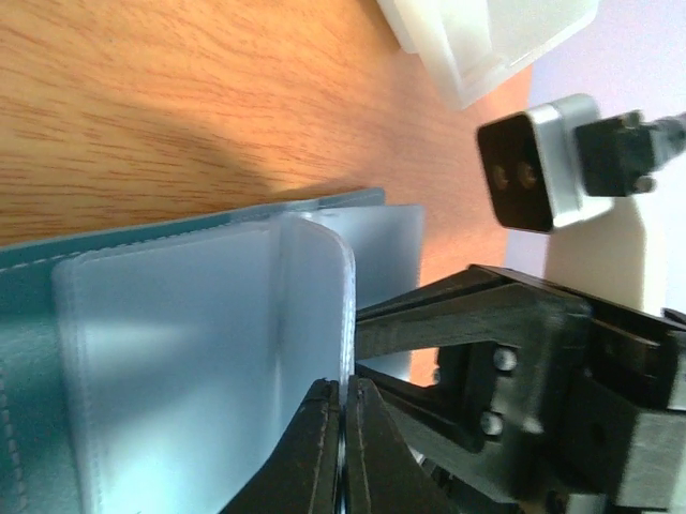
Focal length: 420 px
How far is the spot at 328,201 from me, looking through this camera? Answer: about 0.157 meters
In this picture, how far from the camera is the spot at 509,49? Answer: about 0.174 meters
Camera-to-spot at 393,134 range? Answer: about 0.206 meters
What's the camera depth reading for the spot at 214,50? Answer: about 0.104 meters
